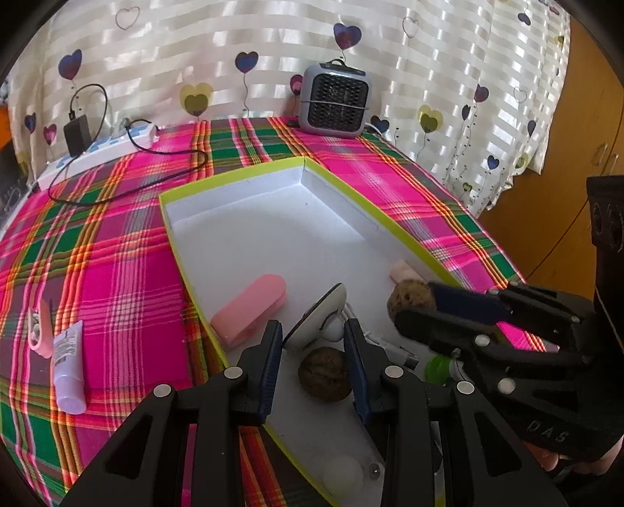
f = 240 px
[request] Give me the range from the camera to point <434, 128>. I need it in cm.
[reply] Depth: 48.6 cm.
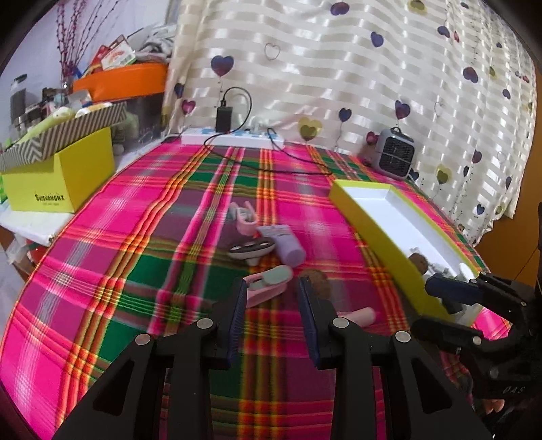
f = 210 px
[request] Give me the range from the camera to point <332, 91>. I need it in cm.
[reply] Depth: 45.8 cm.
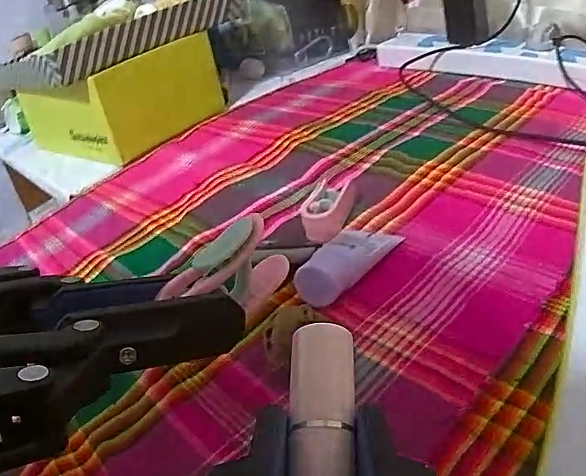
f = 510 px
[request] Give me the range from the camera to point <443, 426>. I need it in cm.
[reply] Depth: 17.5 cm.
